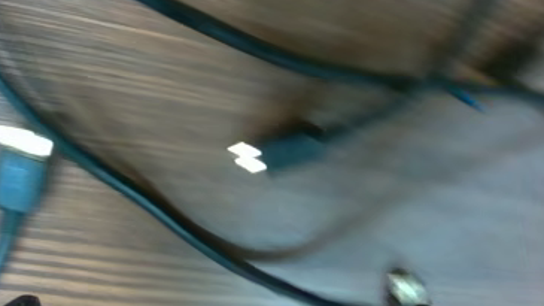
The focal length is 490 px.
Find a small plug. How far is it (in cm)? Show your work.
Position in the image: (24, 154)
Endpoints: (9, 209), (24, 130)
Size in pixels = √((24 - 9)² + (209 - 130)²) = 80 px
Actual size ≈ 2.6 cm
Depth = focal length · actual size / size in pixels = 490 · 2.6 / 80 = 15.9 cm
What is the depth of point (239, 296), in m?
0.194
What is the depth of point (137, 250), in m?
0.172
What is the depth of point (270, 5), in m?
0.147
